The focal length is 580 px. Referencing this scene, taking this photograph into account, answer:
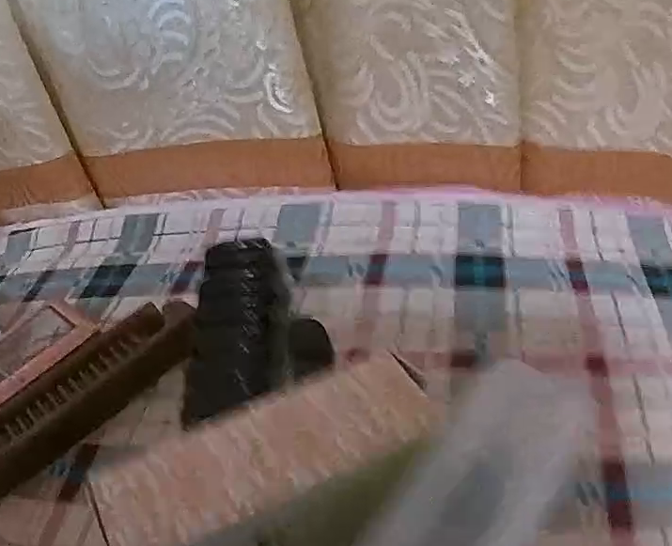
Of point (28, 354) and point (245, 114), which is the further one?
point (245, 114)

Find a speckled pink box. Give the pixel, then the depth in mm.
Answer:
[257,494], 106 mm

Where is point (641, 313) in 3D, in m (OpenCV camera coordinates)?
(0.121, 0.011, 0.208)

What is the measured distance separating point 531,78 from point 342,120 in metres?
0.097

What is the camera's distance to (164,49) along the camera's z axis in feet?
0.890

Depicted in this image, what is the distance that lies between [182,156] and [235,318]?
7.26 inches

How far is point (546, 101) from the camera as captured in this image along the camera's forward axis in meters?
0.263

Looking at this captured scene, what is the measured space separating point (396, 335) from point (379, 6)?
6.12 inches

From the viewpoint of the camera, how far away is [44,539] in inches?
5.79

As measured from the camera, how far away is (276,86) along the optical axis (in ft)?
0.925

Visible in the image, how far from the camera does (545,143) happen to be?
0.277 meters

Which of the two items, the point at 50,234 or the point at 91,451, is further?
the point at 50,234

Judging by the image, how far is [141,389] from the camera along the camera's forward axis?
0.196m

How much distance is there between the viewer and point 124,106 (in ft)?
0.981

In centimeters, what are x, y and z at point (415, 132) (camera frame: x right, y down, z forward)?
(4.0, -7.3, 28.9)

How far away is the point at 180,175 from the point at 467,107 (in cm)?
16.1

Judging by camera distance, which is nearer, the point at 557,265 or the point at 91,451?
the point at 91,451

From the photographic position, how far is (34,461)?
6.63 inches
